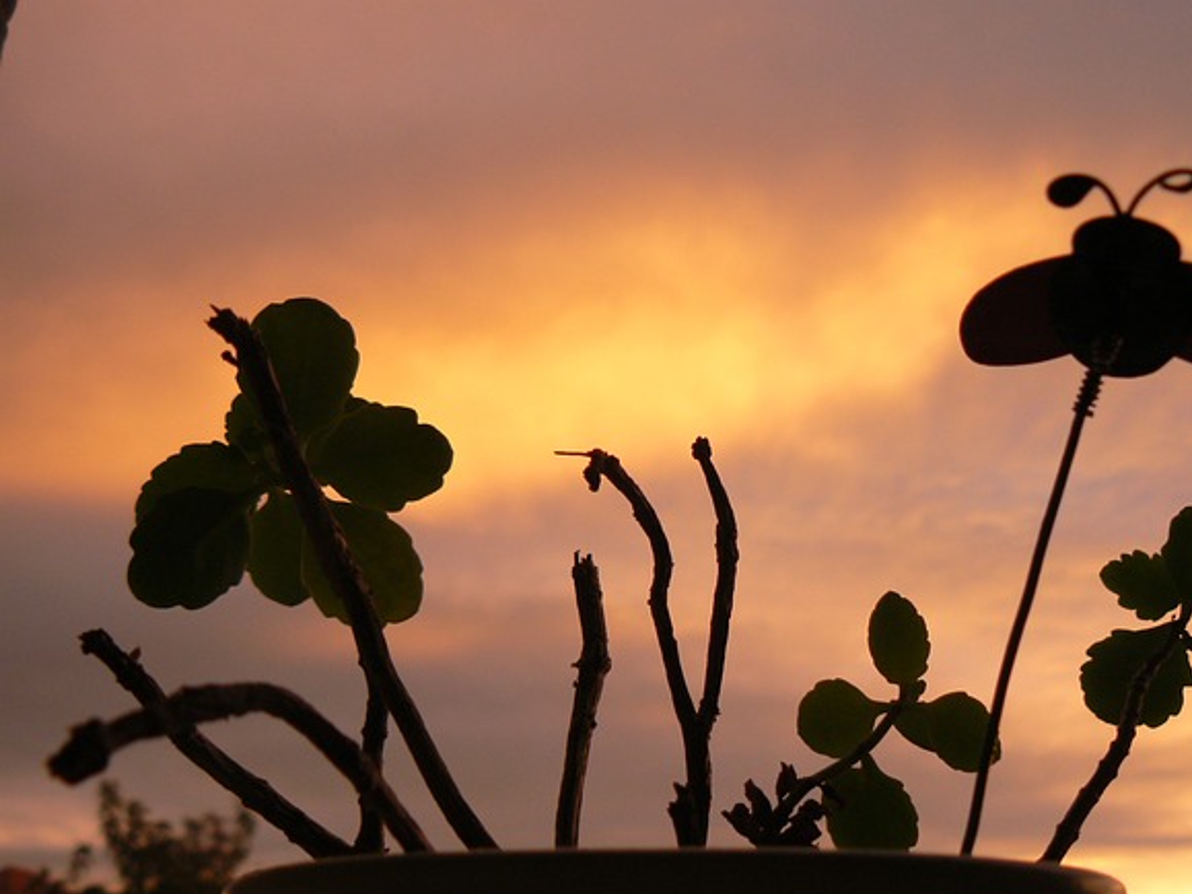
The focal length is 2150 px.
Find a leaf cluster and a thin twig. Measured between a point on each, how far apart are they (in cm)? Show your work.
Leaf cluster: at (256, 497), depth ≈ 56.8 cm
Thin twig: at (344, 577), depth ≈ 48.5 cm
Offset across the image ≈ 4.0 cm
Depth offset = 56.8 - 48.5 = 8.3 cm
Total distance = sqrt(offset across the image^2 + depth offset^2) = sqrt(4.0^2 + 8.3^2) = 9.2 cm
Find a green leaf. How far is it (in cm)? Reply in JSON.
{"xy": [381, 456], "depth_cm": 58.7}
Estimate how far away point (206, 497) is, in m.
0.560
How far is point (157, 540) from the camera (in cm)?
55.6
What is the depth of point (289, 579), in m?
0.601
